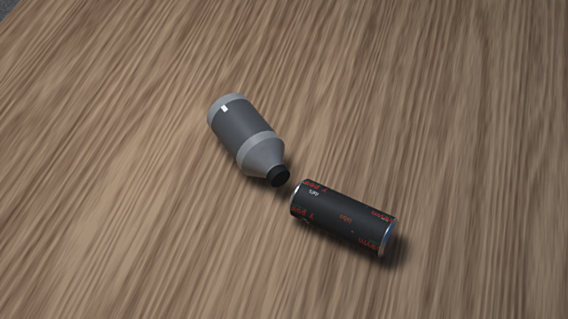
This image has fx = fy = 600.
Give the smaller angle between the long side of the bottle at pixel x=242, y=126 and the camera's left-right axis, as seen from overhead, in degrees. Around 58°.
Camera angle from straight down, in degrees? Around 38°.
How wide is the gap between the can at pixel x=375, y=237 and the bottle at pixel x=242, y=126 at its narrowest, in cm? Around 2.3 centimeters.
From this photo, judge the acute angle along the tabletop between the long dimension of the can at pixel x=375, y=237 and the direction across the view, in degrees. Around 32°.
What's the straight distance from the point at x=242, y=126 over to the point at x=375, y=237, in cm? Around 23.6 centimeters.
